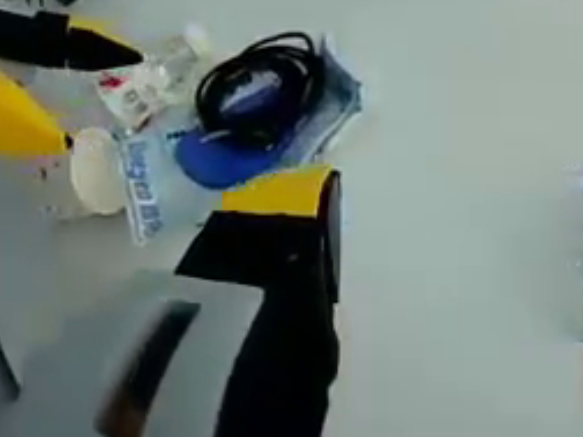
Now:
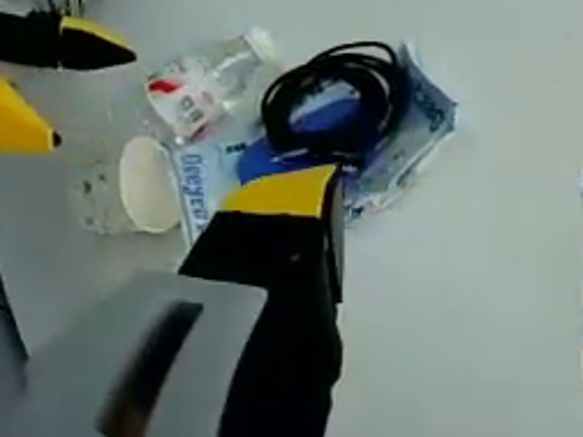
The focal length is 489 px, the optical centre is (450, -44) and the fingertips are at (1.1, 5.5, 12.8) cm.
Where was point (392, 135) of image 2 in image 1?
[308, 117]
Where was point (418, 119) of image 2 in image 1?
[331, 101]
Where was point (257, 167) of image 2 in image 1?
[192, 152]
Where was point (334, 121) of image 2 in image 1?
[256, 106]
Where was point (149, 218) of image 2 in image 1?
[98, 201]
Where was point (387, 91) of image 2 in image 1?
[306, 77]
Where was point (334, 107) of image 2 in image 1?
[259, 94]
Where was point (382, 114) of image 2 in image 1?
[300, 98]
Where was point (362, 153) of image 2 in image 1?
[279, 133]
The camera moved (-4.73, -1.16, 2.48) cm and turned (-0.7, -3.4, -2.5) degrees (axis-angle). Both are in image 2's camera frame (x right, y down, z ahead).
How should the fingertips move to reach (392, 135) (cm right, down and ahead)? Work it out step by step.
Same point in image 1: (308, 117)
Lens distortion: too large to triangulate
Estimated depth ~ 30.4 cm
Right of the camera ~ -3.9 cm
Down from the camera ~ 11.8 cm
Offset = (right, down, depth) - fingertips = (-3.9, 11.8, 30.4) - (1.1, 5.5, 12.8) = (-5.0, 6.3, 17.6) cm
Between the fingers? no
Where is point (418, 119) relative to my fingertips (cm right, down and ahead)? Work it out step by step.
Same point in image 1: (331, 101)
Lens distortion: too large to triangulate
Estimated depth ~ 30.7 cm
Right of the camera ~ -2.1 cm
Down from the camera ~ 10.7 cm
Offset = (right, down, depth) - fingertips = (-2.1, 10.7, 30.7) - (1.1, 5.5, 12.8) = (-3.2, 5.2, 17.9) cm
Between the fingers? no
